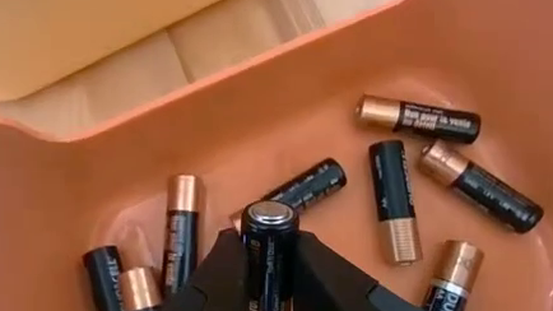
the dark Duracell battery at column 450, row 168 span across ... 1.2 centimetres.
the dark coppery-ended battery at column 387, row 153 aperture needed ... 1.3 centimetres.
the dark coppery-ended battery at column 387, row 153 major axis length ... 4.8 centimetres.
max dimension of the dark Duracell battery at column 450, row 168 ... 4.9 centimetres.
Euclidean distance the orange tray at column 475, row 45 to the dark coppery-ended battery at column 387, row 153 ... 5.1 centimetres.
